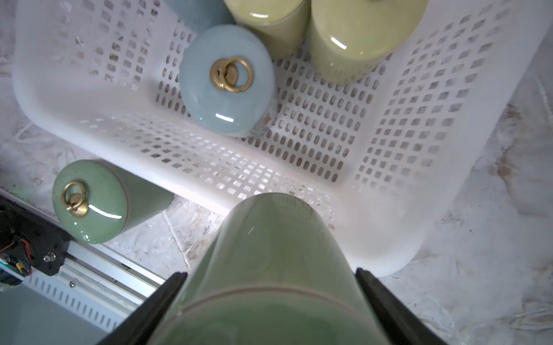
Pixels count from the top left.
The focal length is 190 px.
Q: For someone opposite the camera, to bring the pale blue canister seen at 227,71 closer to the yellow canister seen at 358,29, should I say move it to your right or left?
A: Left.
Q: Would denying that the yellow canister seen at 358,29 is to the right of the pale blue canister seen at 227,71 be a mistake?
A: Yes.
